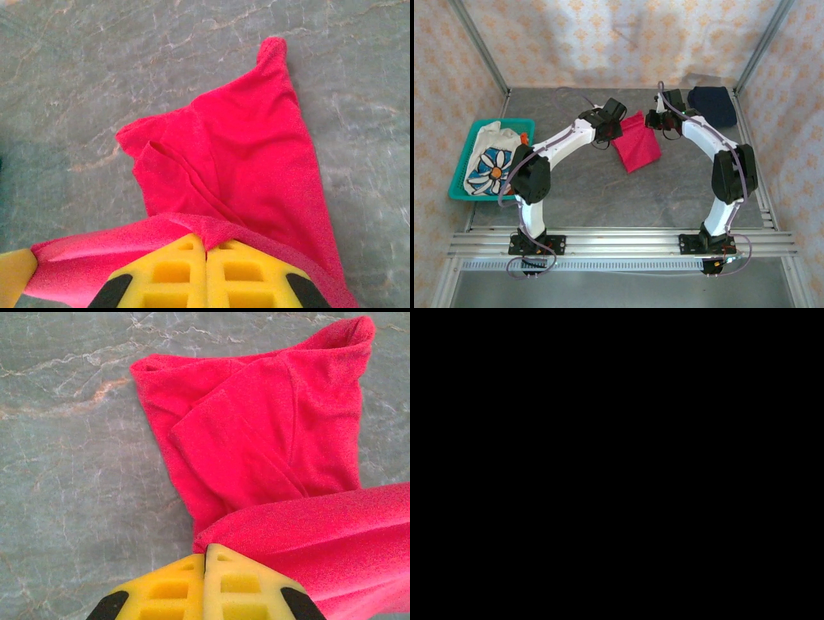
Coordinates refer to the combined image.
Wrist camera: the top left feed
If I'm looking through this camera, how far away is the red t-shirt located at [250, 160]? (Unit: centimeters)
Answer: 21.7 centimeters
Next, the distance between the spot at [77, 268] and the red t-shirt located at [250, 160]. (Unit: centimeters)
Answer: 14.8 centimeters
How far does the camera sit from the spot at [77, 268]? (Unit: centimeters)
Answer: 15.1 centimeters
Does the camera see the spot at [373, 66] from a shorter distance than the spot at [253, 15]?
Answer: Yes
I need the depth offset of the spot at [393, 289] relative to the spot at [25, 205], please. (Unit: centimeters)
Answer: -22.2 centimeters
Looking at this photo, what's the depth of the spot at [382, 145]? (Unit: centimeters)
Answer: 18.6 centimeters
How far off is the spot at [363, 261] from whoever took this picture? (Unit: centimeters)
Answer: 18.1 centimeters
